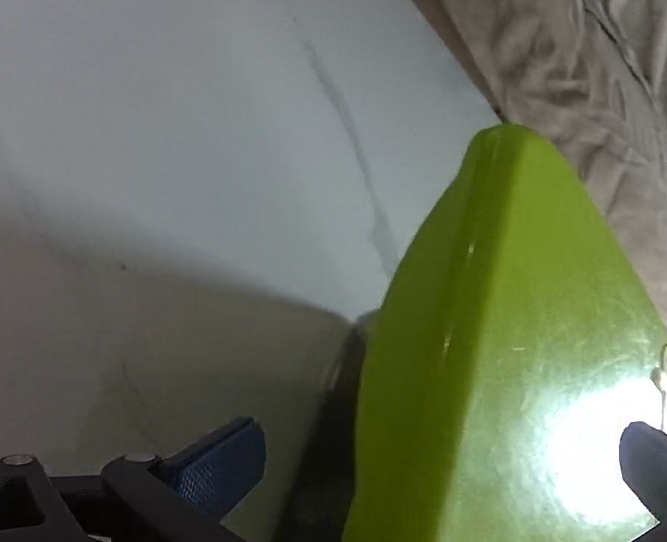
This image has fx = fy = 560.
> Depth difference? the point at (351, 97) vs. the point at (217, 252).
126 mm
> what is distance of the point at (488, 16) to the camera
886 mm
> Which is farther away in this picture, the point at (187, 157) or the point at (112, 194)?
The point at (187, 157)
> How far does the camera sit from the point at (22, 182)?
222 mm
> depth of the point at (214, 300)
282 mm
> If I drew a straight line from the point at (351, 97) to the point at (112, 194), how long would it be?
222 mm
